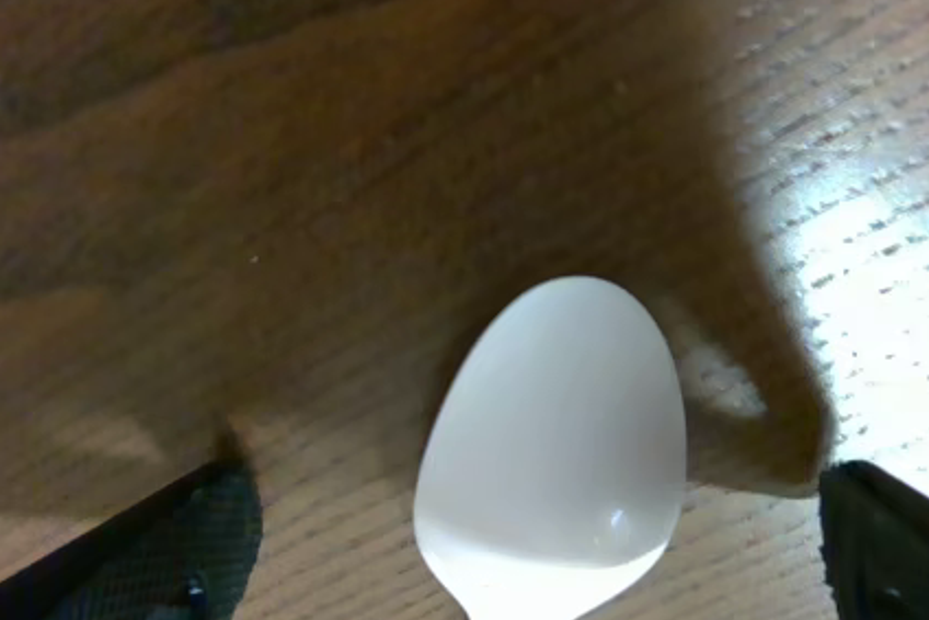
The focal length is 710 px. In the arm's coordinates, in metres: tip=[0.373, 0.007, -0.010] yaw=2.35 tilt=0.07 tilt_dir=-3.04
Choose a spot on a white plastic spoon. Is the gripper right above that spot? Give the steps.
White plastic spoon: pixel (553, 443)
Going straight down, the gripper lands at: (521, 497)
Error right in the image ≈ 0.004 m
Error up in the image ≈ 0.011 m
Image right, in the arm's axes = (cos(yaw), sin(yaw)) = (cos(2.35), sin(2.35)) = (-0.703, 0.711)
Image up, in the arm's axes = (-sin(yaw), cos(yaw)) = (-0.711, -0.703)
Move = error right * image right + error up * image up = 0.004 * (-0.703, 0.711) + 0.011 * (-0.711, -0.703) = (-0.011, -0.005) m
New position = tip + move = (0.373, 0.007) + (-0.011, -0.005) = (0.362, 0.002) m
Length of the move = sqrt((-0.011)^2 + (-0.005)^2) = 0.012 m
Lined up (within 0.02 m)? 0.012 < 0.02, so yes
